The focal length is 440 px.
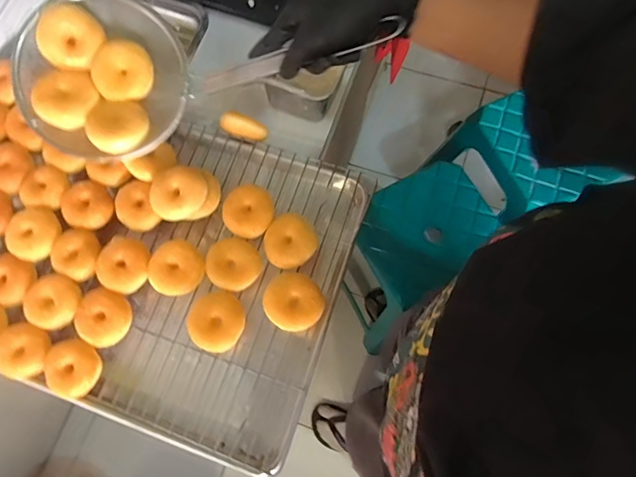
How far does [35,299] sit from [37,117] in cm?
22.7

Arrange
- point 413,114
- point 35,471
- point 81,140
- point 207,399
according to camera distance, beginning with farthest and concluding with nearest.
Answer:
point 413,114
point 35,471
point 207,399
point 81,140

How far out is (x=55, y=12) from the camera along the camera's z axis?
18.64 inches

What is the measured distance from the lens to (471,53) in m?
0.397

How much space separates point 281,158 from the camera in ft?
2.054

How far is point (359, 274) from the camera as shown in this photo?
4.405 ft

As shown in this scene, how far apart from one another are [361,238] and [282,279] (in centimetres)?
37.6

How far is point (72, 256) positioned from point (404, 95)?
1089 millimetres

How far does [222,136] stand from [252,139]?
1.90 inches

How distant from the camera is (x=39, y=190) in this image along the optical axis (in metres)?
0.577

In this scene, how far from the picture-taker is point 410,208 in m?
0.906

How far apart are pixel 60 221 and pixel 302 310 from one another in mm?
350

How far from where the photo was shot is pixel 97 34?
0.501 metres

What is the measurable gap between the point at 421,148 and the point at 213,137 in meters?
0.968

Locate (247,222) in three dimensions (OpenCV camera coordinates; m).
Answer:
(-0.092, -0.021, 0.566)

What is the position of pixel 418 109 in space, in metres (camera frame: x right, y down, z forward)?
(0.309, -0.399, 1.373)

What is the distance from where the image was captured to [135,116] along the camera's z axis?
0.500 m

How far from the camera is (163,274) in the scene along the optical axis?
0.551m

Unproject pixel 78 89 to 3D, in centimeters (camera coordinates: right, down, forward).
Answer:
(-28.2, -17.5, 49.7)

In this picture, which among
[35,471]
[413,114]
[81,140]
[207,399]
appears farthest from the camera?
[413,114]

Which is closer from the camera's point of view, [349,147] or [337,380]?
[337,380]

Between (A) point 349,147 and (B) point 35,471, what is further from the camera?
(A) point 349,147

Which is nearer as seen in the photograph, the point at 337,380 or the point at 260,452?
the point at 260,452
